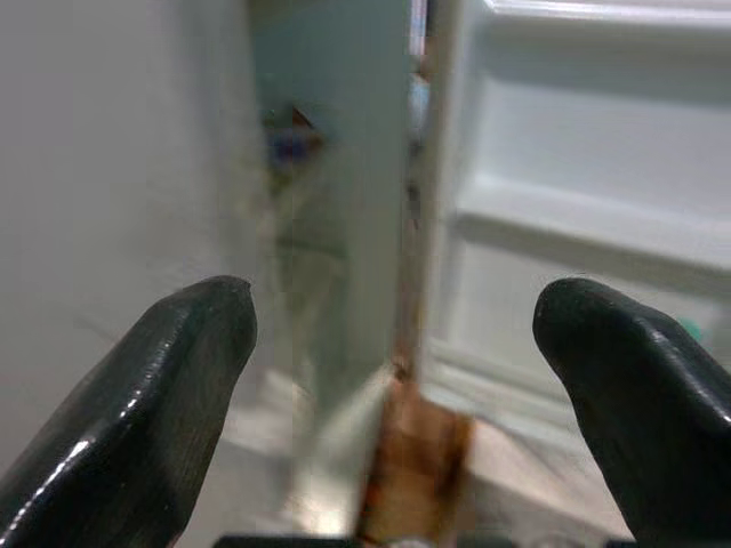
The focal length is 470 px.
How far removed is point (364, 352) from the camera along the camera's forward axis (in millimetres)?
798

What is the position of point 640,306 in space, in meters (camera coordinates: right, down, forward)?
(0.048, 0.006, 0.080)

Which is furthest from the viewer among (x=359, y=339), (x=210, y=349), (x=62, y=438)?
(x=359, y=339)

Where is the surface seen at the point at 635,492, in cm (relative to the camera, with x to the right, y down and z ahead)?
(4.3, 3.5, 7.3)

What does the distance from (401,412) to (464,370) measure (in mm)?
173

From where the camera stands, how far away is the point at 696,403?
0.205 feet

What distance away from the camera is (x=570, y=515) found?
2.935ft

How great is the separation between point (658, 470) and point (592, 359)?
0.074 ft

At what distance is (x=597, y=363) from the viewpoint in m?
0.084

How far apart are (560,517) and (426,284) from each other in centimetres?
60.8

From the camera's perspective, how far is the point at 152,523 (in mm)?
64

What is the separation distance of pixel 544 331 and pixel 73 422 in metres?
0.088

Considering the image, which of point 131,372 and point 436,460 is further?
point 436,460

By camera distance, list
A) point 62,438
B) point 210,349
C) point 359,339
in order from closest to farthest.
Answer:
point 62,438 < point 210,349 < point 359,339

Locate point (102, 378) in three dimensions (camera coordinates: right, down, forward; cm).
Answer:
(-3.6, 1.4, 6.3)

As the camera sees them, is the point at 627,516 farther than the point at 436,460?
No

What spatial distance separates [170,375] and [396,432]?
0.804 meters

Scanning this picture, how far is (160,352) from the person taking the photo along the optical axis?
0.067 m

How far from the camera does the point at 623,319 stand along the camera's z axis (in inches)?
3.08

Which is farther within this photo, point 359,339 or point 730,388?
point 359,339

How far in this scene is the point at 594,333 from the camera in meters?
0.085

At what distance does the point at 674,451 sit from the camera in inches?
2.55

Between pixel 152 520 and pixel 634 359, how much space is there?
0.251ft
